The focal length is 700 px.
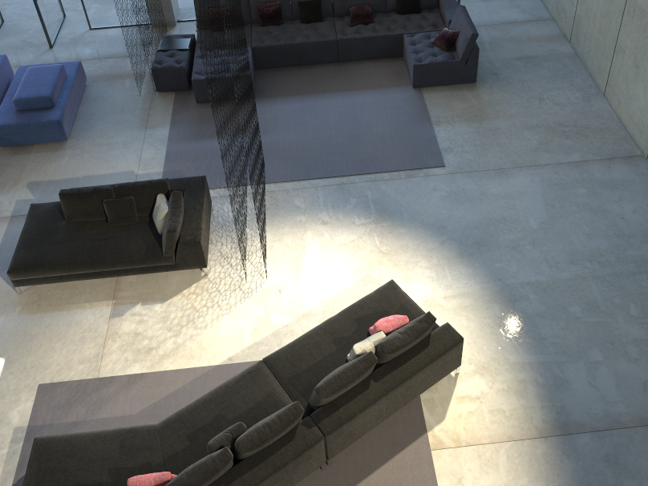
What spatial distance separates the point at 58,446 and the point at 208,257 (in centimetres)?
256

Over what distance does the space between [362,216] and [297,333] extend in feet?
5.73

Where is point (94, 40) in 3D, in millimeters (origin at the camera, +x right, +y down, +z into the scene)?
(-3862, -3378, 11518)

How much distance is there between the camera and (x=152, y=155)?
941 cm

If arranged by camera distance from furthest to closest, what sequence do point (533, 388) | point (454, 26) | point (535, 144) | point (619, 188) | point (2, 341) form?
1. point (454, 26)
2. point (535, 144)
3. point (619, 188)
4. point (2, 341)
5. point (533, 388)

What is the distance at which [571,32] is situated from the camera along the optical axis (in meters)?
10.5

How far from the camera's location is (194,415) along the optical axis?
6379mm

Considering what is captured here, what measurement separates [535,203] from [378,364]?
10.4 ft

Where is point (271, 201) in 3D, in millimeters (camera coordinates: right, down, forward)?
(-644, -511, 8680)

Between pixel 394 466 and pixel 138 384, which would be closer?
pixel 394 466

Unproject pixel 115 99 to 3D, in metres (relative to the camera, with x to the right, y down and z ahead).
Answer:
(-3.11, -2.12, 10.33)

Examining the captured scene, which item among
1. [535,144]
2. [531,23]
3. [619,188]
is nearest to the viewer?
[619,188]

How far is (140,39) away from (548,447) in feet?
25.9

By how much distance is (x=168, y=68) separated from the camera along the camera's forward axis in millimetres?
10066

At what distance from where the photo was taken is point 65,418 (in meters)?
6.91

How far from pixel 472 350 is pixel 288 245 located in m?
2.37

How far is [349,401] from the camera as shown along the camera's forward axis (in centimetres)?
621

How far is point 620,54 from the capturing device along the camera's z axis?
29.5 feet

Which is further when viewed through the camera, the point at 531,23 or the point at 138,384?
the point at 531,23

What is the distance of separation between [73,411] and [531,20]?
8.86 m

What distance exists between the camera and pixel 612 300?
7.41 metres

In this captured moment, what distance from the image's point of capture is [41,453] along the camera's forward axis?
6.26m

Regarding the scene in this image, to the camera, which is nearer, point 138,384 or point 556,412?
point 556,412
